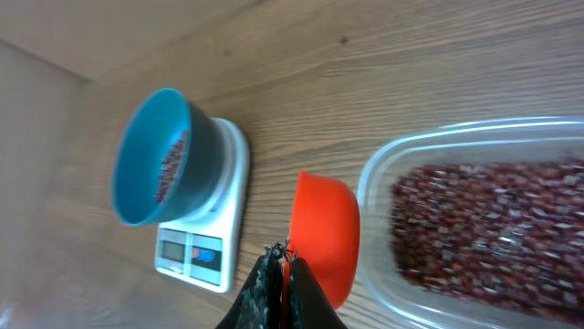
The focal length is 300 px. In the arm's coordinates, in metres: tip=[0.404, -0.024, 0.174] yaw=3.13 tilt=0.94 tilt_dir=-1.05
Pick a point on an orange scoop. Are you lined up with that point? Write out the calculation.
Orange scoop: pixel (325, 210)
Going straight down, the gripper lands at: (410, 269)
Error right in the image ≈ 0.003 m
Error up in the image ≈ 0.022 m
Image right, in the arm's axes = (cos(yaw), sin(yaw)) = (cos(3.13), sin(3.13)) = (-1.000, 0.012)
Image up, in the arm's axes = (-sin(yaw), cos(yaw)) = (-0.012, -1.000)
Move = error right × image right + error up × image up = 0.003 × (-1.000, 0.012) + 0.022 × (-0.012, -1.000) = (-0.003, -0.022) m
Goal = tip + move = (0.404, -0.024) + (-0.003, -0.022) = (0.401, -0.046) m
Length of the move = √((-0.003)² + (-0.022)²) = 0.022 m
Lined up (within 0.02 m)? 0.022 ≥ 0.02, so no
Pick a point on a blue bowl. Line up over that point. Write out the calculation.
Blue bowl: pixel (167, 117)
Going straight down, the gripper lands at: (410, 269)
Error right in the image ≈ -0.289 m
Error up in the image ≈ 0.194 m
Image right, in the arm's axes = (cos(yaw), sin(yaw)) = (cos(3.13), sin(3.13)) = (-1.000, 0.012)
Image up, in the arm's axes = (-sin(yaw), cos(yaw)) = (-0.012, -1.000)
Move = error right × image right + error up × image up = -0.289 × (-1.000, 0.012) + 0.194 × (-0.012, -1.000) = (0.287, -0.197) m
Goal = tip + move = (0.404, -0.024) + (0.287, -0.197) = (0.691, -0.221) m
Length of the move = √(0.287² + (-0.197)²) = 0.348 m
Already lined up (within 0.02 m)? 0.348 ≥ 0.02, so no
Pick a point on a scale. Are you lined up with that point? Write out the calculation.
Scale: pixel (195, 256)
Going straight down, the gripper lands at: (410, 269)
Error right in the image ≈ -0.268 m
Error up in the image ≈ 0.013 m
Image right, in the arm's axes = (cos(yaw), sin(yaw)) = (cos(3.13), sin(3.13)) = (-1.000, 0.012)
Image up, in the arm's axes = (-sin(yaw), cos(yaw)) = (-0.012, -1.000)
Move = error right × image right + error up × image up = -0.268 × (-1.000, 0.012) + 0.013 × (-0.012, -1.000) = (0.268, -0.016) m
Goal = tip + move = (0.404, -0.024) + (0.268, -0.016) = (0.672, -0.040) m
Length of the move = √(0.268² + (-0.016)²) = 0.268 m
Lined up (within 0.02 m)? 0.268 ≥ 0.02, so no
